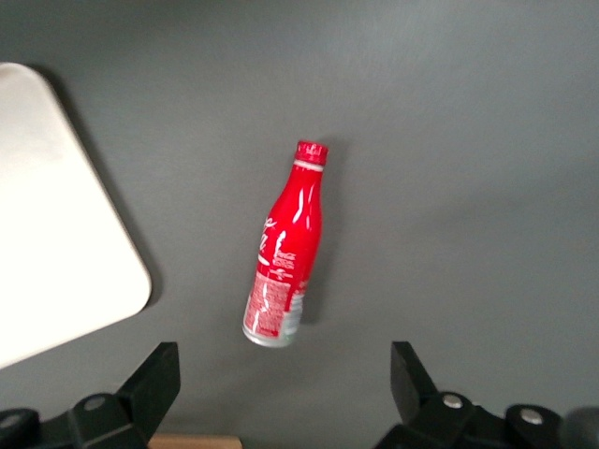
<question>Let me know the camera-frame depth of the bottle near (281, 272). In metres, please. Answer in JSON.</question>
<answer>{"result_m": 0.304}</answer>
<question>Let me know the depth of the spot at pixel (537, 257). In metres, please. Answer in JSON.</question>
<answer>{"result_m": 0.340}</answer>
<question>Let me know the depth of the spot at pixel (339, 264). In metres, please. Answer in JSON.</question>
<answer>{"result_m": 0.354}</answer>
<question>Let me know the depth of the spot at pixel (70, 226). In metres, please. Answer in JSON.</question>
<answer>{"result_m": 0.359}</answer>
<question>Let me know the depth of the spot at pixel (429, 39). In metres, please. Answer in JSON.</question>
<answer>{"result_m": 0.310}</answer>
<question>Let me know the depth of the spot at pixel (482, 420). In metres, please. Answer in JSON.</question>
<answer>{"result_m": 0.093}</answer>
